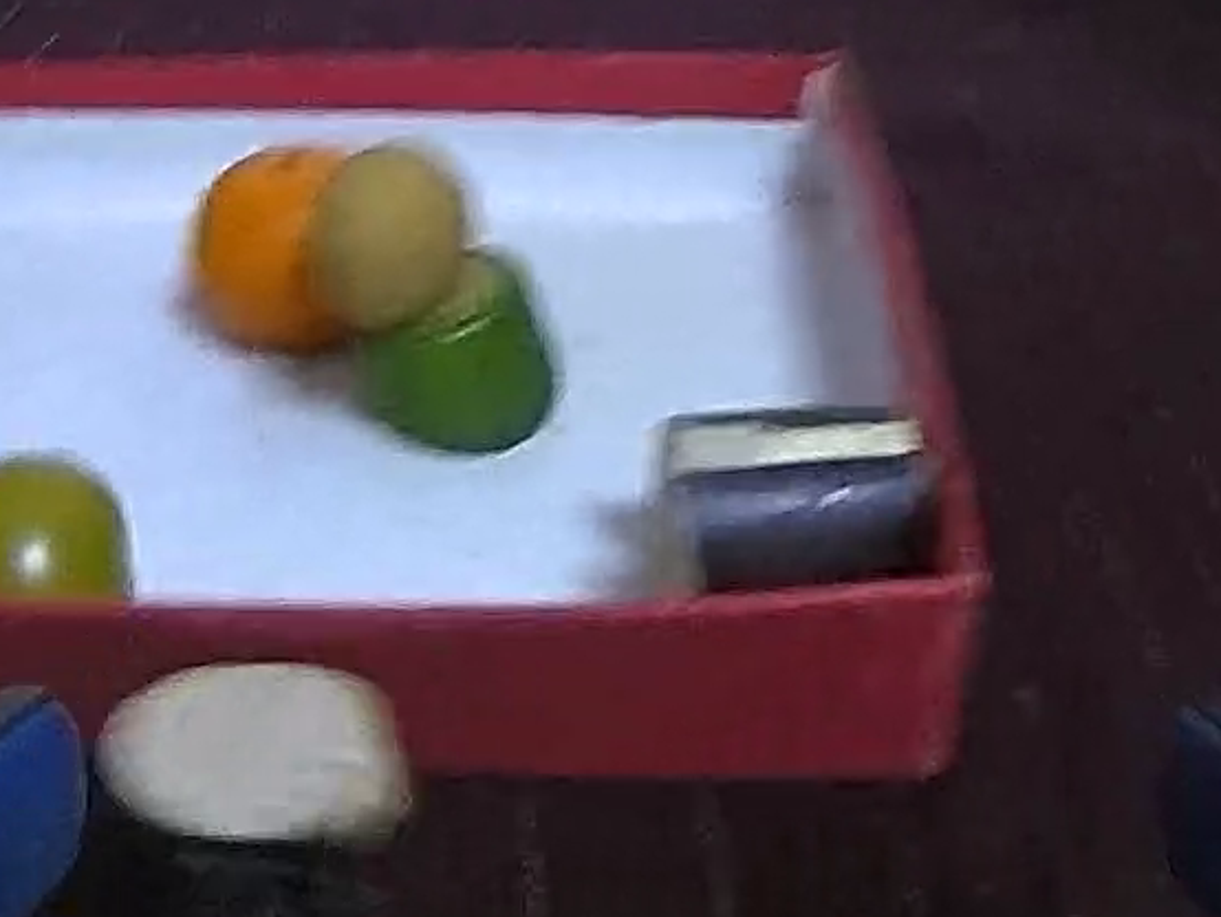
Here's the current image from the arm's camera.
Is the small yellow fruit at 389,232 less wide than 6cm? Yes
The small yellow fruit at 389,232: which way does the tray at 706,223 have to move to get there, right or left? left
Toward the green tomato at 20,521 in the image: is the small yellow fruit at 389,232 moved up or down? down
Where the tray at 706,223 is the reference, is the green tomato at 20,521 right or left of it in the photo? left
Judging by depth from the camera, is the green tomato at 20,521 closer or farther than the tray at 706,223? closer
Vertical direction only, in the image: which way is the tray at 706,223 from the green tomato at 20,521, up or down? up
